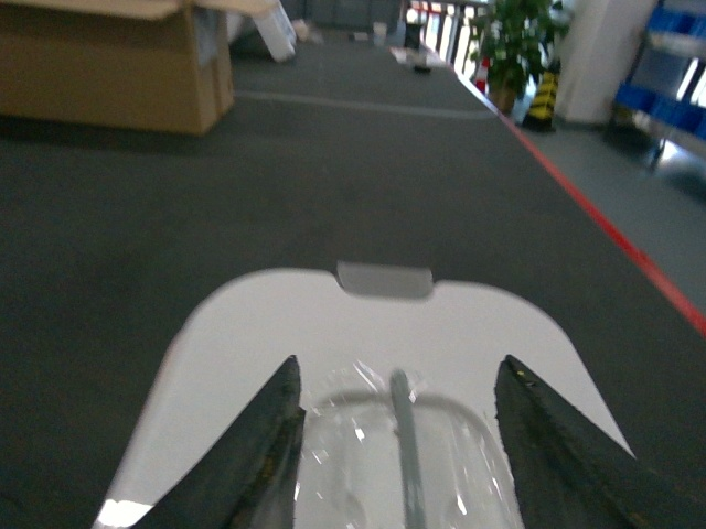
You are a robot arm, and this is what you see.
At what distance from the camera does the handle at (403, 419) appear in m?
0.213 meters.

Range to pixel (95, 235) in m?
0.612 meters.

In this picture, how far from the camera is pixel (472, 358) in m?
0.250 meters.

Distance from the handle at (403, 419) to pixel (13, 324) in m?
0.456 meters.

